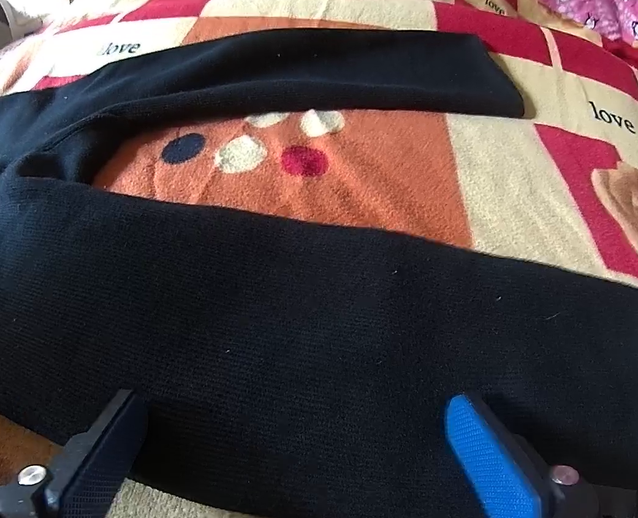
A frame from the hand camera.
> does the spot at column 58, row 471 exceed 10 cm in distance from the camera
no
> Which is closest to the camera between the spot at column 275, row 294 and the spot at column 254, row 197?
the spot at column 275, row 294
> distance the spot at column 254, row 197 and the spot at column 38, row 327
A rough figure will do.
around 12 cm
